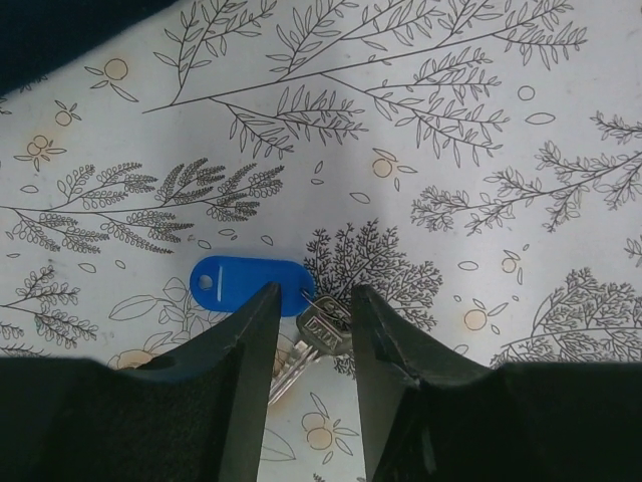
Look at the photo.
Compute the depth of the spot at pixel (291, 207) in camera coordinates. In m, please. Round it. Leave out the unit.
0.15
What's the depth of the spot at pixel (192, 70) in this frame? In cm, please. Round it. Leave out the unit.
15
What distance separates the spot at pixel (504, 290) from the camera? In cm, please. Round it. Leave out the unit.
16
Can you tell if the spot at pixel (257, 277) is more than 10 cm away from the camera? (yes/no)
Yes
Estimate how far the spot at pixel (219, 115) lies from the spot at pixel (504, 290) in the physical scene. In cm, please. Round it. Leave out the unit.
13
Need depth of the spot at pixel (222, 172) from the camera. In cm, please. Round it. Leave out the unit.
15
